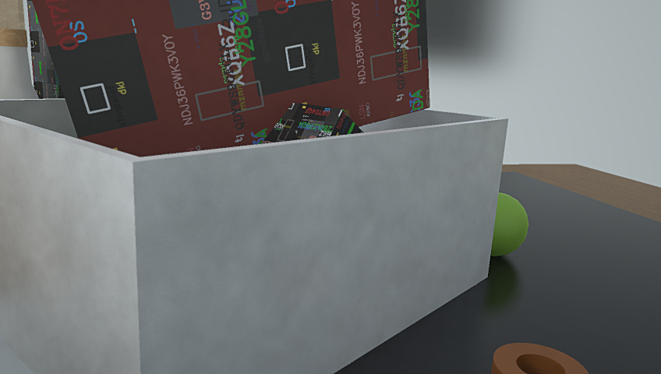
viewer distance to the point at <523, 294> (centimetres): 52.1
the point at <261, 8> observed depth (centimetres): 37.3
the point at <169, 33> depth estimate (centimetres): 35.2
